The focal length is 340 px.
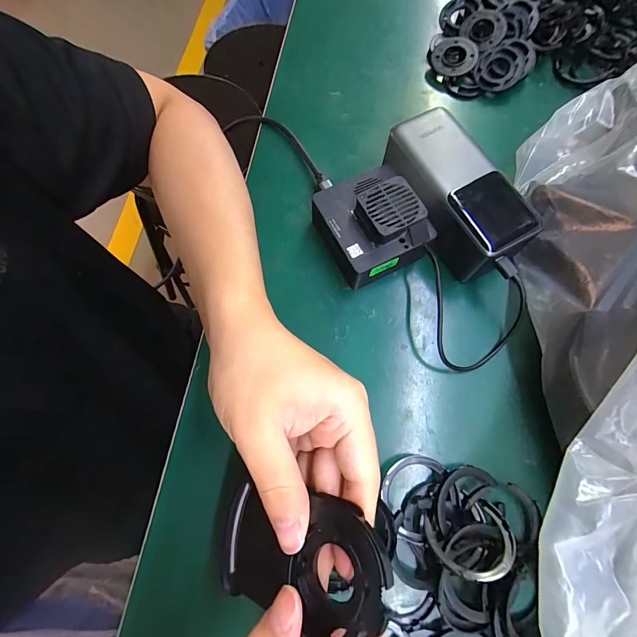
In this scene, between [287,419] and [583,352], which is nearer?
[287,419]

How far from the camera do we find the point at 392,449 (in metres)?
0.241

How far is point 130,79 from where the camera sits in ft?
0.821

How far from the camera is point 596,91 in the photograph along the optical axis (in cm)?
28.5

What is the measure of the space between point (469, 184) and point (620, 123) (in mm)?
131

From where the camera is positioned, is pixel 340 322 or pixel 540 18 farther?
pixel 540 18

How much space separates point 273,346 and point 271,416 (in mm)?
33

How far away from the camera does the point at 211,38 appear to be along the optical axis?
1.168 m

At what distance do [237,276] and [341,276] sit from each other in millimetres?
110

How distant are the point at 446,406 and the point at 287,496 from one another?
0.144 meters

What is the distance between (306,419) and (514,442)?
0.171 metres

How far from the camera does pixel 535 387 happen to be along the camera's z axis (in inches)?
10.02

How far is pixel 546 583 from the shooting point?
6.10 inches

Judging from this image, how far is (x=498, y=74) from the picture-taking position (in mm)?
341

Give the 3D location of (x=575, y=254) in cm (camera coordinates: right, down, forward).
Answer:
(17.4, -4.3, 23.0)

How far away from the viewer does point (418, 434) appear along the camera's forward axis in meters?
0.242

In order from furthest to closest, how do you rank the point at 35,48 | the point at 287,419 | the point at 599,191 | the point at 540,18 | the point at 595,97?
the point at 540,18 → the point at 595,97 → the point at 599,191 → the point at 35,48 → the point at 287,419

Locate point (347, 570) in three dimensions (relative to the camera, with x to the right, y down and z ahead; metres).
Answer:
(0.013, 0.110, 0.148)

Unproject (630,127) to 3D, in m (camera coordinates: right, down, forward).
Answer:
(0.230, -0.141, 0.250)

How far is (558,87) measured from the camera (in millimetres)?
351

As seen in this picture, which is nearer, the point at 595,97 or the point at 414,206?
the point at 414,206

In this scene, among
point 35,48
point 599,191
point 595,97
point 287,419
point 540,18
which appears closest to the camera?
point 287,419

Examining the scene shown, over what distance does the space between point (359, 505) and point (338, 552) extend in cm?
2.2
